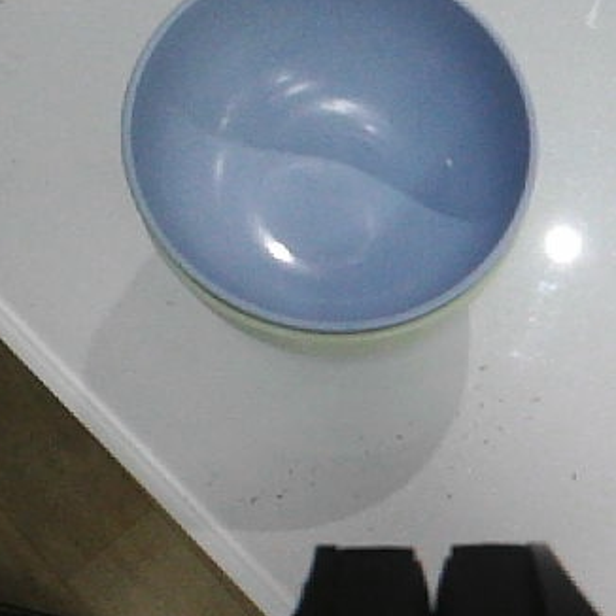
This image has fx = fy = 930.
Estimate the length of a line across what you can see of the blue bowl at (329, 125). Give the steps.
Physical size: about 13.2 cm
Edge pixels: (133, 78), (519, 206)
Size in pixels = sqrt((519 - 133)^2 + (206 - 78)^2) = 407 px
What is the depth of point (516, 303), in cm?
36.8
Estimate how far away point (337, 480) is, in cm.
33.5
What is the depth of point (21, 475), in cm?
105.7
